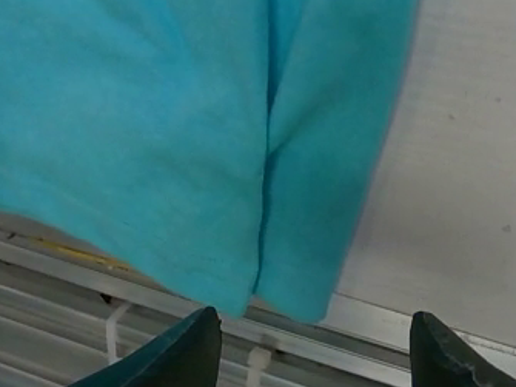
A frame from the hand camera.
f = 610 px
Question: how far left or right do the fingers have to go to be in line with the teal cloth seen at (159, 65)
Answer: Left: 5.2cm.

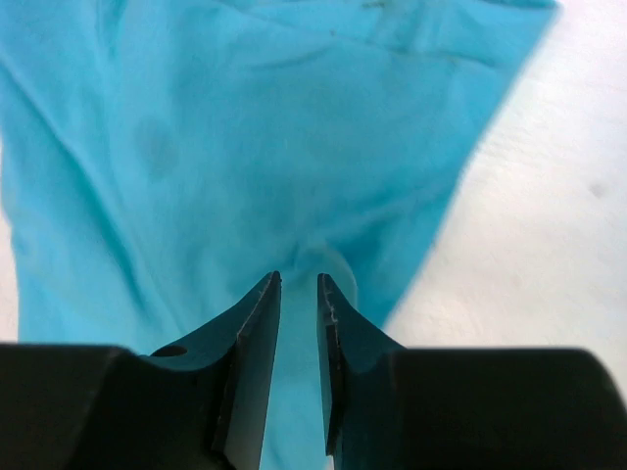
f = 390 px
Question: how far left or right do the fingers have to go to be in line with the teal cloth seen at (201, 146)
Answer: Left: 4.7cm.

